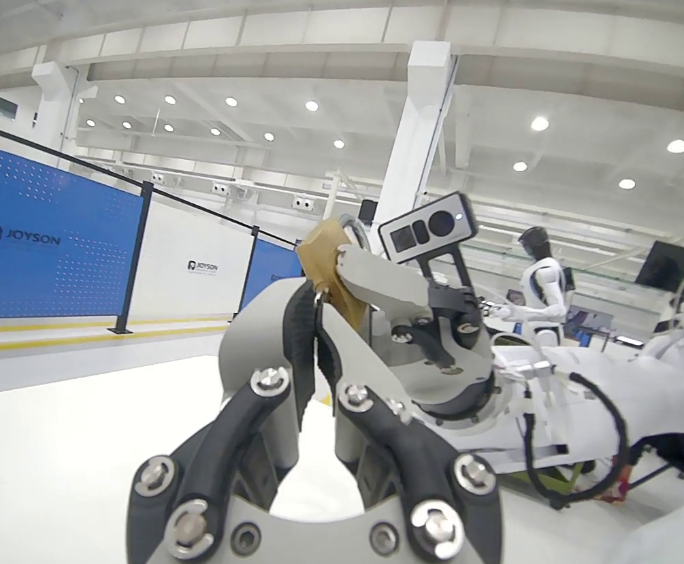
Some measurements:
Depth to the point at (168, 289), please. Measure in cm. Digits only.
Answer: 272.6
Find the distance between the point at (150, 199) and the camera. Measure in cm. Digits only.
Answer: 237.4
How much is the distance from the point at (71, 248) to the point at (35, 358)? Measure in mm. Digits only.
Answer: 730
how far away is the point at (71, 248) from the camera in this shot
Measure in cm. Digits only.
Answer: 192.6
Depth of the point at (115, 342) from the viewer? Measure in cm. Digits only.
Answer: 207.7
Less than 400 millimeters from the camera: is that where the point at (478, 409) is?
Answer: Yes
